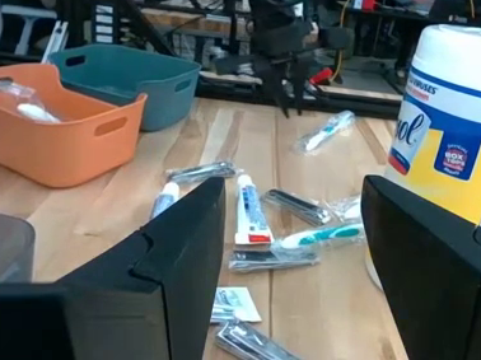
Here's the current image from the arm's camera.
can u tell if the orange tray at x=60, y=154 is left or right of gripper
With the gripper as reference, the orange tray sits to the left.
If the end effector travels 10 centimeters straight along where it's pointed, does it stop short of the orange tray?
yep
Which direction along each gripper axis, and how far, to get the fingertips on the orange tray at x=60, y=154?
Measured from the fingertips in the tool frame, the orange tray at x=60, y=154 lies 20.9 centimeters left, 10.5 centimeters down and 27.2 centimeters forward.
